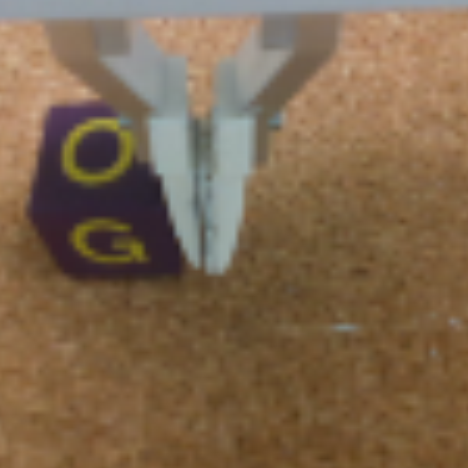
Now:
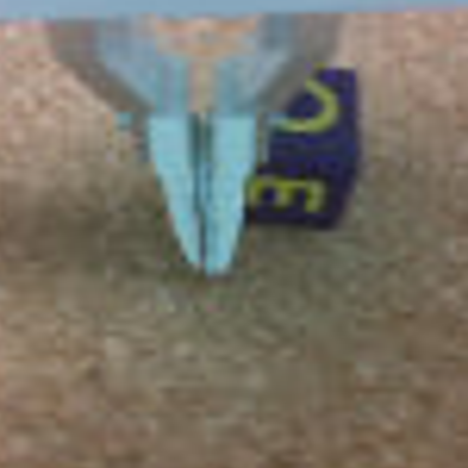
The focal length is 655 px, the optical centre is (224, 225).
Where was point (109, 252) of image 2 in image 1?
out of view
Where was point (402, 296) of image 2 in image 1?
[10, 345]
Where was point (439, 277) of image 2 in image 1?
[59, 324]
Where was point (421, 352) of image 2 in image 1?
[7, 407]
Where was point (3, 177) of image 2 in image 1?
out of view
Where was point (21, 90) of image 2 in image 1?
out of view
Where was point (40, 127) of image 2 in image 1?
out of view
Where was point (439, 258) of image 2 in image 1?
[67, 304]
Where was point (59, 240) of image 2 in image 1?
out of view
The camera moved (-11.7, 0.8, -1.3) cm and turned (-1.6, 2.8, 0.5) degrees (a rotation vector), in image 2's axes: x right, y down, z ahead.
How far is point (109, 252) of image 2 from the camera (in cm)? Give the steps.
Match in image 1: out of view, so can't triangulate
Depth ≈ 19.1 cm
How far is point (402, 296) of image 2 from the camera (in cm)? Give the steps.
Match in image 1: (10, 345)
Lens distortion: small
Corrected for the turn = (10, 345) rotated by (1.6, -2.8, -0.5) degrees = (-24, 330)
Parallax in x = -24 − 402 = -426 px
Pixels from centre = -24 − 224 = -248 px
Depth = (focal length × move right − pixels from centre × move ahead) / parallax = (655 × (-11.7) − (-248) × (-1.3)) / (-426) = (-7663.5 − 322.4) / (-426) = -7985.9 / (-426) = 18.7 cm
